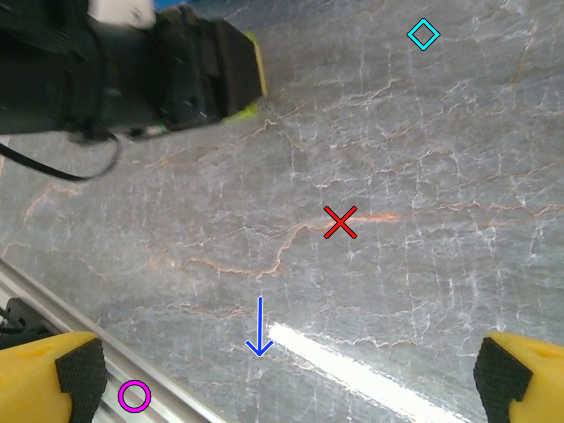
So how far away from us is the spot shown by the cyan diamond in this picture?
266 mm

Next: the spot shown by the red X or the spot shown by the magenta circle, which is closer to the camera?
the spot shown by the red X

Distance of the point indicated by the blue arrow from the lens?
311 mm

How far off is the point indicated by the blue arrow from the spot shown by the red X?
124 mm

